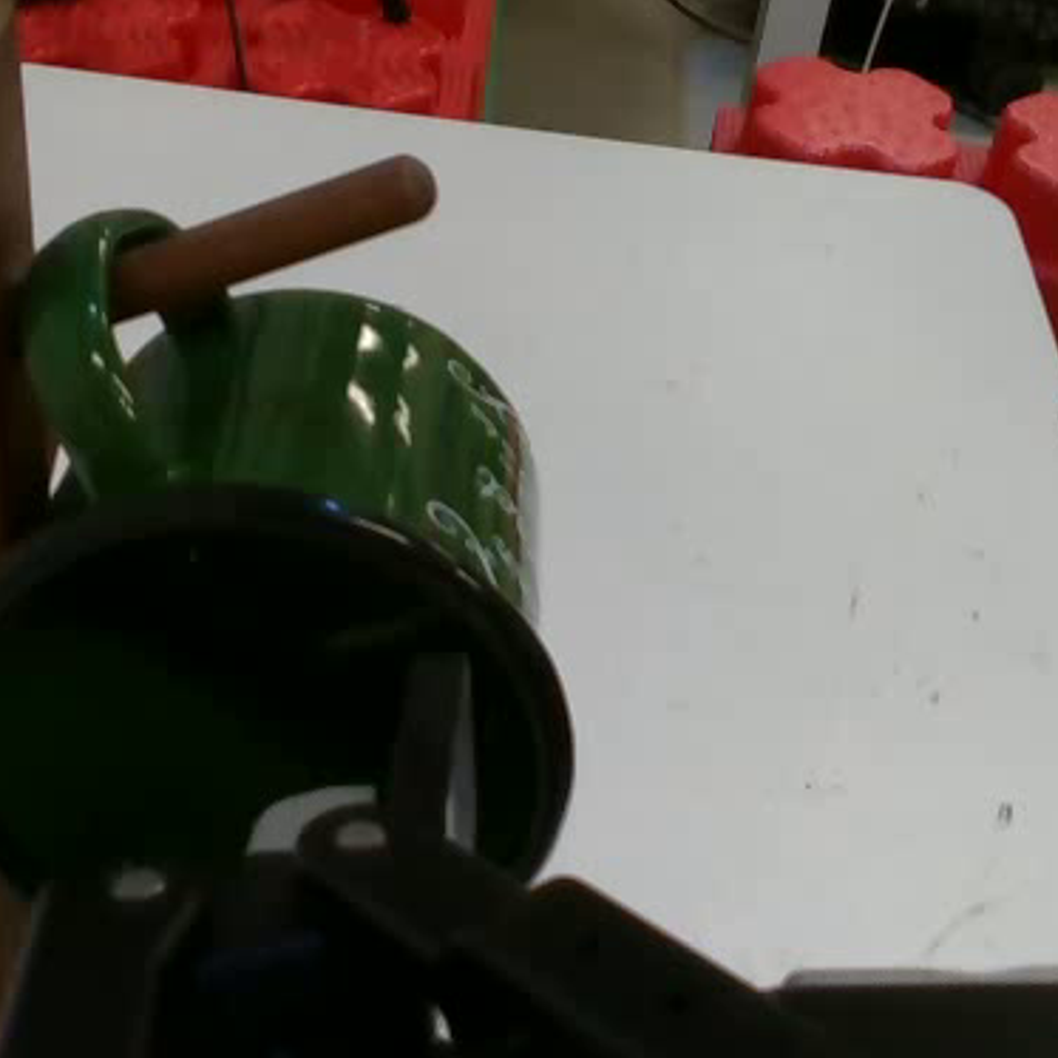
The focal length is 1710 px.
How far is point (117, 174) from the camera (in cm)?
79.1
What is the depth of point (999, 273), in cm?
80.5
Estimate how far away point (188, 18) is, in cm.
103.3
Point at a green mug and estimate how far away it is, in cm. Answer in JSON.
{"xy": [293, 503], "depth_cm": 22.2}
